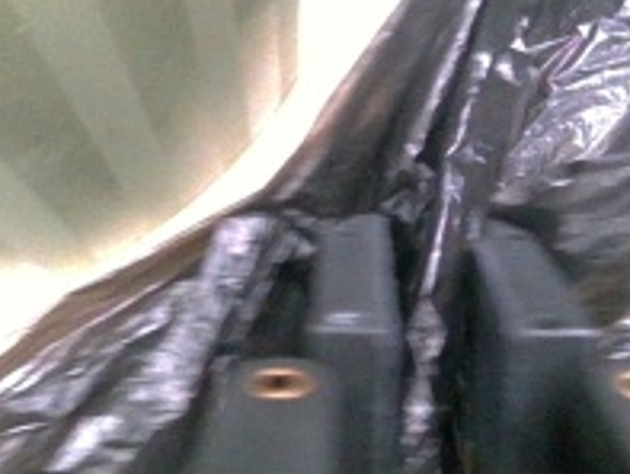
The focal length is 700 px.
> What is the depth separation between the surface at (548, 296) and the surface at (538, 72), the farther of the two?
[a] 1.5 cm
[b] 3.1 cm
b
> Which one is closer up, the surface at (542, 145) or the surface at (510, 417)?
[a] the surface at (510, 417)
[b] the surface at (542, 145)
a
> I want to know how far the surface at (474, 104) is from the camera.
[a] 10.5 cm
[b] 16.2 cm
a
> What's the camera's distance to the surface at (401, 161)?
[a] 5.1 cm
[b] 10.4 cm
b
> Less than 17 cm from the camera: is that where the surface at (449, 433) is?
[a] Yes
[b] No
a
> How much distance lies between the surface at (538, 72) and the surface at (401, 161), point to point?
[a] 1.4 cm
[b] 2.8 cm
b
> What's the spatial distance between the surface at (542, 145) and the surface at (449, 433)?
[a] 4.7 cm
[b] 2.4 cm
a
